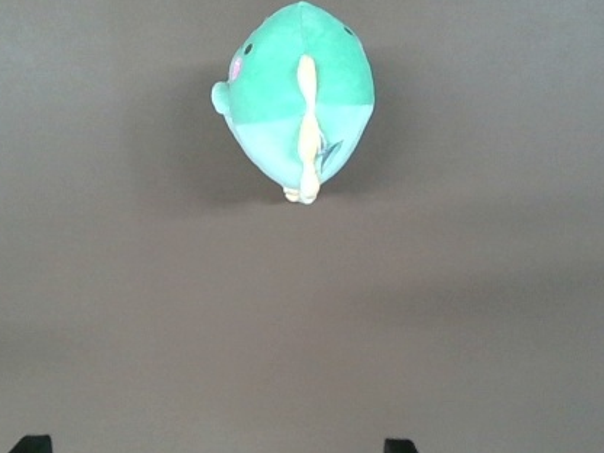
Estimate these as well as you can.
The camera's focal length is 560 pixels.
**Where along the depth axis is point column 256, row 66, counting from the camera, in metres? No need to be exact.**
0.38 metres

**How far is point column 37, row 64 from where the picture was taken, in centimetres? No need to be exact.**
52 centimetres

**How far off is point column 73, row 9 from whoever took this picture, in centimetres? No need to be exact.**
51 centimetres

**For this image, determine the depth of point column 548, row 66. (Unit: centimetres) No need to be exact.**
56 centimetres

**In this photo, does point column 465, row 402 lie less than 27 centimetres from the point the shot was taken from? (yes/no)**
No

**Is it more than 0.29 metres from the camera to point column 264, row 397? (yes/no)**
Yes

